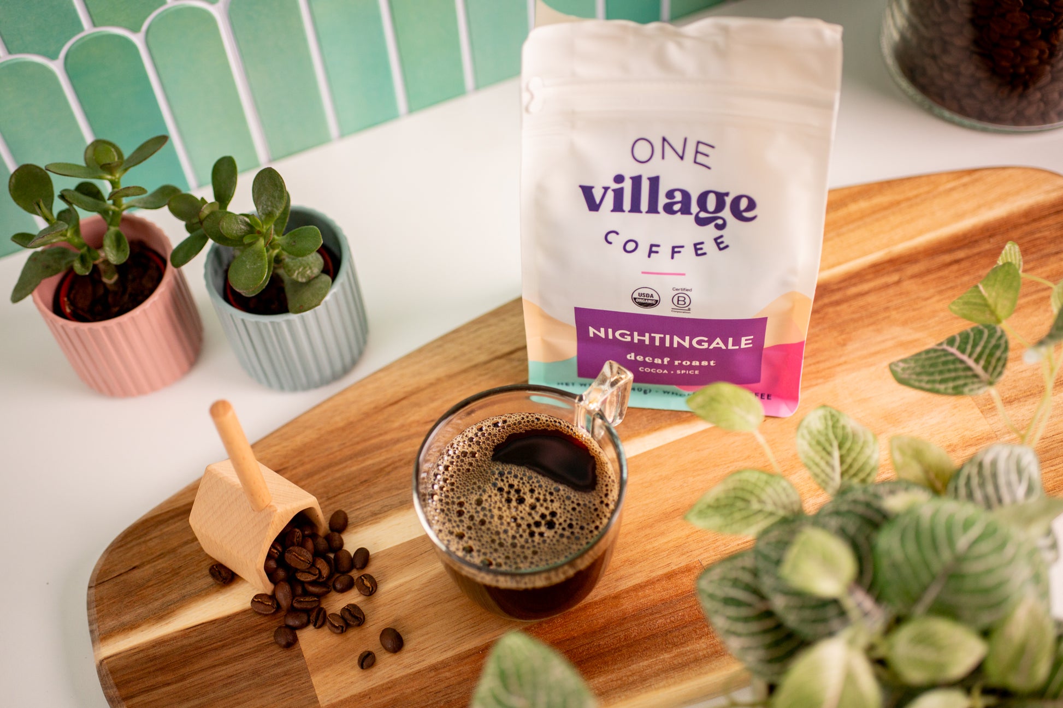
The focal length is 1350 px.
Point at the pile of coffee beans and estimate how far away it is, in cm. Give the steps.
Position in the image: (314, 582)
Endpoints: (269, 549), (401, 647)
Span in the image = sqrt((401 - 269)^2 + (647 - 549)^2) = 164 px
Physical span ≈ 7.4 cm
Depth = focal length * physical span / span in the image = 1350 * 7.4 / 164 = 60.9 cm
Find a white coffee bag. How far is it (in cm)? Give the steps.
Position in the image: (674, 202)
Endpoints: (649, 406), (703, 20)
Span in the image = sqrt((703 - 649)^2 + (406 - 20)^2) = 390 px
Physical span ≈ 17.1 cm
Depth = focal length * physical span / span in the image = 1350 * 17.1 / 390 = 59.2 cm
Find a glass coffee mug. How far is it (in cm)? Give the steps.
Position in the image: (526, 493)
Endpoints: (482, 606), (607, 362)
Span in the image = sqrt((607 - 482)^2 + (606 - 362)^2) = 274 px
Physical span ≈ 12.0 cm
Depth = focal length * physical span / span in the image = 1350 * 12.0 / 274 = 59.1 cm
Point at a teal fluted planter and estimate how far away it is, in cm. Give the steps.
Position in the image: (303, 332)
Endpoints: (254, 379), (348, 247)
Span in the image = sqrt((348 - 254)^2 + (379 - 247)^2) = 162 px
Physical span ≈ 7.9 cm
Depth = focal length * physical span / span in the image = 1350 * 7.9 / 162 = 65.8 cm
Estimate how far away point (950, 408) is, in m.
0.645
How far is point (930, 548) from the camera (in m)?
0.426
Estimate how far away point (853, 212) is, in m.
0.724
